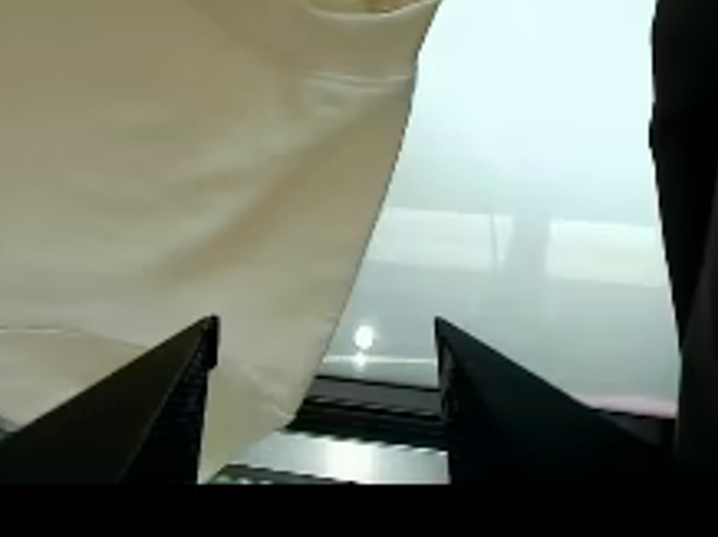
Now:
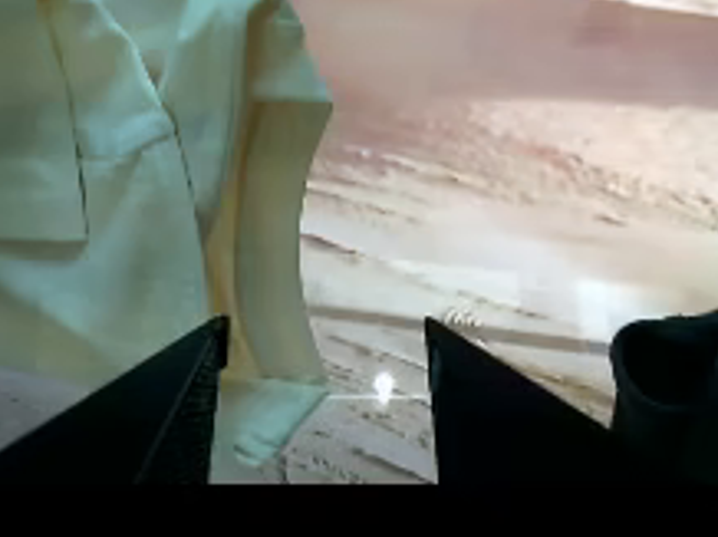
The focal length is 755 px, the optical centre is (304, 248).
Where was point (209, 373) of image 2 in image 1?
on the gripper
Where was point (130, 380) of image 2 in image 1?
on the gripper
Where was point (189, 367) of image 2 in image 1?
on the gripper
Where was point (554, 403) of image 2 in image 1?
on the gripper
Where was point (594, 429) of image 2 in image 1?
on the gripper
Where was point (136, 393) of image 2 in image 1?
on the gripper
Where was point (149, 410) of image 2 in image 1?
on the gripper
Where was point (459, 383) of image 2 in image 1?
on the gripper
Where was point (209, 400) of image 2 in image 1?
on the gripper
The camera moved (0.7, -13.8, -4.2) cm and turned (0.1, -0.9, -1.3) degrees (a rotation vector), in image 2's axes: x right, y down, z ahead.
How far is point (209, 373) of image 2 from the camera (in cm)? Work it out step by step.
Match in image 1: it moves with the camera, so can't triangulate
Depth ≈ 14.6 cm
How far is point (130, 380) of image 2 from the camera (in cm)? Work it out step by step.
Match in image 1: it moves with the camera, so can't triangulate
Depth ≈ 12.9 cm
